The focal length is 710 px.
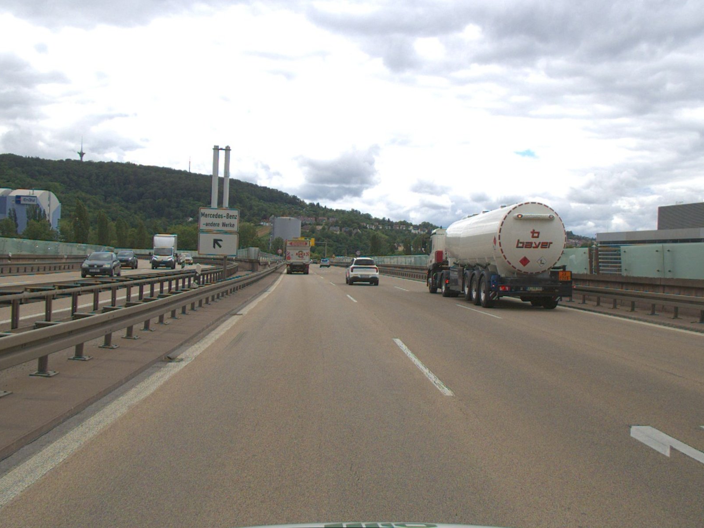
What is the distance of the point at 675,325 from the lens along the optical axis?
1803 centimetres

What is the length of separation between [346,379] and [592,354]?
16.8 feet

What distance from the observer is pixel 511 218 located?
22189 millimetres

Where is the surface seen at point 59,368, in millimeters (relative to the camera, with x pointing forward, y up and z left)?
(8872, -1244, 3669)

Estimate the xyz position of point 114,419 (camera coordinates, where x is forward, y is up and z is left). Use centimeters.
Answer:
(678, -142, 228)

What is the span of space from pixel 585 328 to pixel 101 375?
11973 millimetres

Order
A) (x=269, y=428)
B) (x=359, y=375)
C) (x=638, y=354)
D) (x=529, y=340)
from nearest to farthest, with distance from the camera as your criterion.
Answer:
(x=269, y=428) → (x=359, y=375) → (x=638, y=354) → (x=529, y=340)

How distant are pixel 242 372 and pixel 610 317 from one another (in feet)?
44.4

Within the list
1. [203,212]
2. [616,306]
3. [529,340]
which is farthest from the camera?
[203,212]

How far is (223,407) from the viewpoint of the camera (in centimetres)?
748

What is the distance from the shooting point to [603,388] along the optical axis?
894cm

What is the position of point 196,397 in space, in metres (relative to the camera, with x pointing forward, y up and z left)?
(7.87, -1.42, 1.73)

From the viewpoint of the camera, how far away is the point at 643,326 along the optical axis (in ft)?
57.8

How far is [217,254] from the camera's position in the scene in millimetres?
28673

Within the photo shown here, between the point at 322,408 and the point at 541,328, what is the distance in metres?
10.4

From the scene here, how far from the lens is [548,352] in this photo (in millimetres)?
12401

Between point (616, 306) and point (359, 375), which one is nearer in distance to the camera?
point (359, 375)

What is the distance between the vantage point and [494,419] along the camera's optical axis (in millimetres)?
7078

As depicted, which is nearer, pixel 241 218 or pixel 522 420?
pixel 522 420

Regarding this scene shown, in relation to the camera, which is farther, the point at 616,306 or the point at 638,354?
the point at 616,306

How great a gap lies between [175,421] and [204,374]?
2.79 m

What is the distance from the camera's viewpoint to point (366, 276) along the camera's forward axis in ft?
142

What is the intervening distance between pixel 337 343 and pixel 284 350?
1314 mm
